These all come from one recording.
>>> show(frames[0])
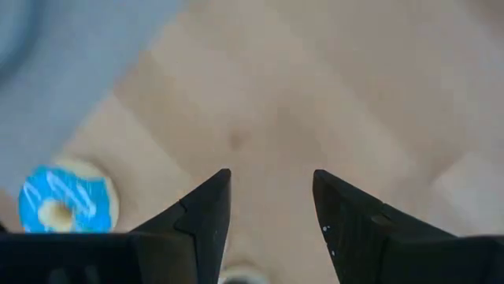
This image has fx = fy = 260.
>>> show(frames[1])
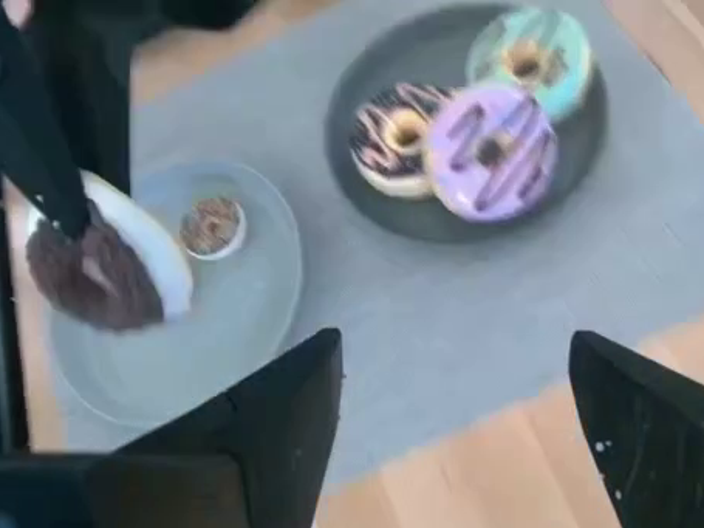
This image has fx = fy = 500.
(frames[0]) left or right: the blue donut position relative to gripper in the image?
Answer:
left
